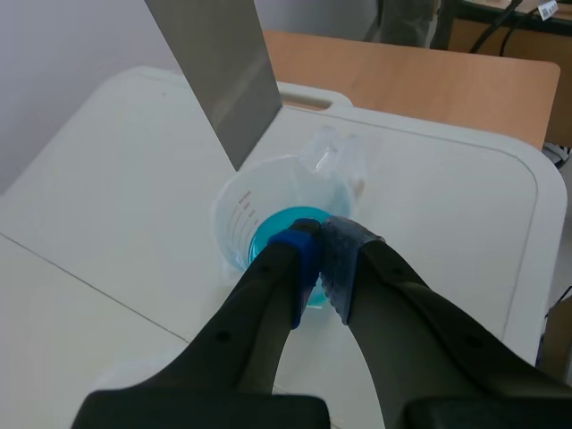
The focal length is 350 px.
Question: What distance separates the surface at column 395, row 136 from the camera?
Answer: It's roughly 33.7 centimeters from the lens.

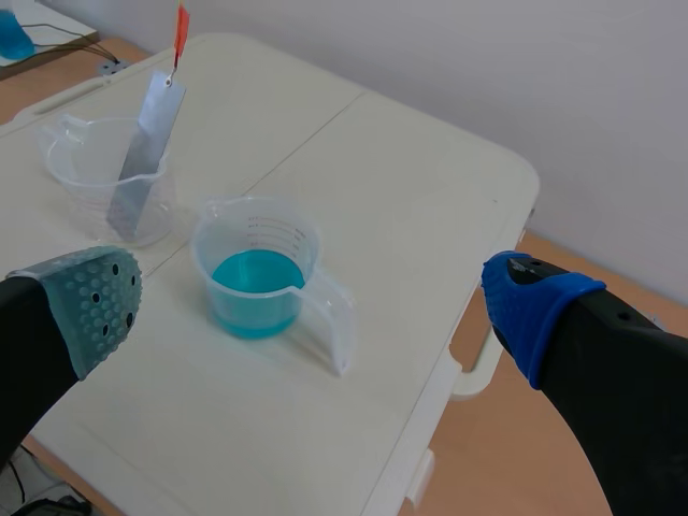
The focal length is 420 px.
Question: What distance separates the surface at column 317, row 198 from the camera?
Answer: It's roughly 46.5 centimeters from the lens.

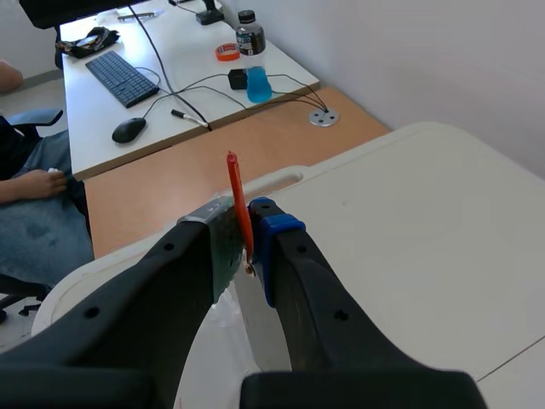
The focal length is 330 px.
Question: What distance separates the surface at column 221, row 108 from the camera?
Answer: It's roughly 90.9 centimeters from the lens.

